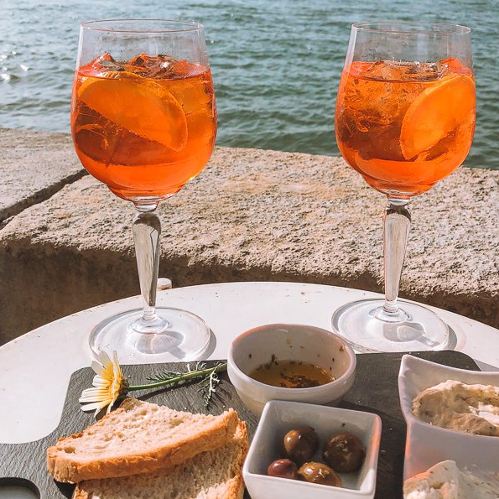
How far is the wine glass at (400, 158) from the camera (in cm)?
39.6
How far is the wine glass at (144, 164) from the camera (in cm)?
37.9
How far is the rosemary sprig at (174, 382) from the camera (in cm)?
36.3
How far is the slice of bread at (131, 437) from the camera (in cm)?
30.0
